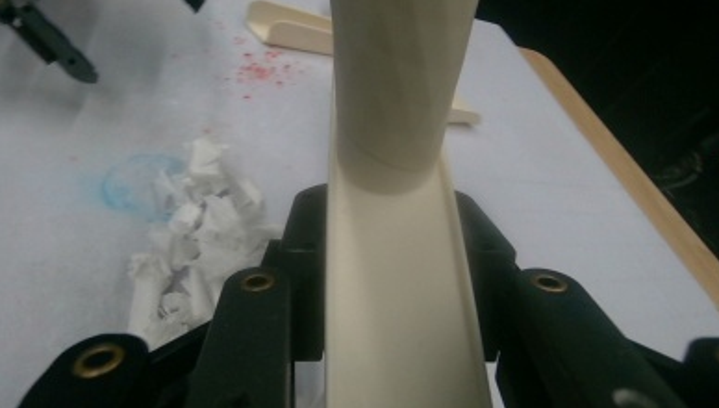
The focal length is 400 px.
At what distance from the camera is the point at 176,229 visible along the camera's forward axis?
0.185m

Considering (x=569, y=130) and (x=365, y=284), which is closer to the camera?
(x=365, y=284)

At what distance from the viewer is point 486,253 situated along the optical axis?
0.271 feet

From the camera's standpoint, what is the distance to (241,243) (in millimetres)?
189

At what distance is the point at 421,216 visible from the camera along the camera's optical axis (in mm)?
89

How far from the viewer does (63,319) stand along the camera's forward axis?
15.2cm

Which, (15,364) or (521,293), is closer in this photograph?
(521,293)

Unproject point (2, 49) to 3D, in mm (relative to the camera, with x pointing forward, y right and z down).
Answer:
(224, -204, -89)

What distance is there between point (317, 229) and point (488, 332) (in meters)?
0.041

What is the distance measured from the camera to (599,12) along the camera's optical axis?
1.175 metres

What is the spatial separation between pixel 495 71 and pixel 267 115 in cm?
27.9

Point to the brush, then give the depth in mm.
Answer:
(391, 264), 80 mm

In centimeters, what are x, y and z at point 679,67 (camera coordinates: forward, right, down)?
(126.5, 98.4, -42.0)

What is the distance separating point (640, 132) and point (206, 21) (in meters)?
1.572

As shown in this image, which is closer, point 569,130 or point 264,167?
point 264,167

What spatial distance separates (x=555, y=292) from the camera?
0.070 m

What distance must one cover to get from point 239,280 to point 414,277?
0.108 feet

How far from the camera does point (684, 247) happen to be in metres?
0.376
